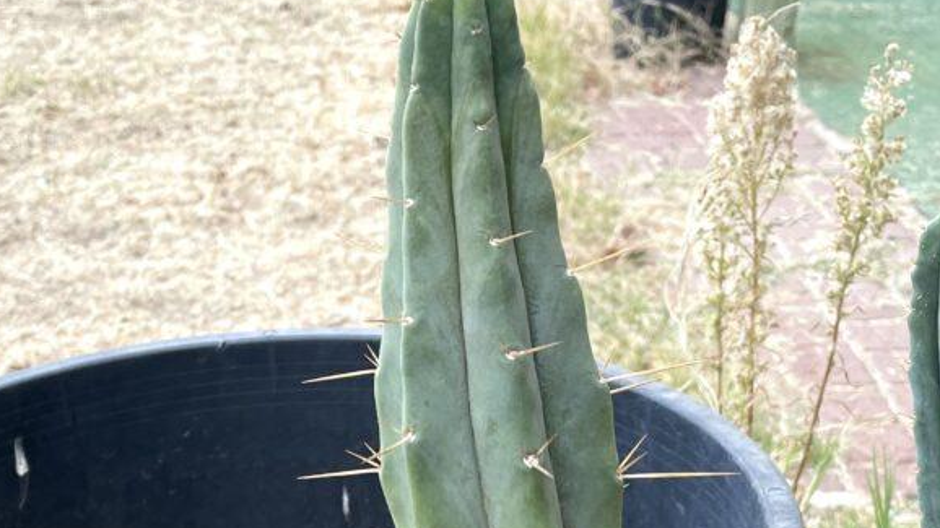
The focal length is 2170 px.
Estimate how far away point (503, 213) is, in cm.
100.7
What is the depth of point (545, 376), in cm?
103.0
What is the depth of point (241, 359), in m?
1.463
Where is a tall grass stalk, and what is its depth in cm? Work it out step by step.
Location: (859, 213)
Endpoints: (797, 489), (895, 44)
Size in the image = √((895 − 797)² + (489 − 44)²) = 456 px
True size ≈ 32.0 cm
Depth = focal length × true size / size in the image = 2170 × 32.0 / 456 = 152.3 cm
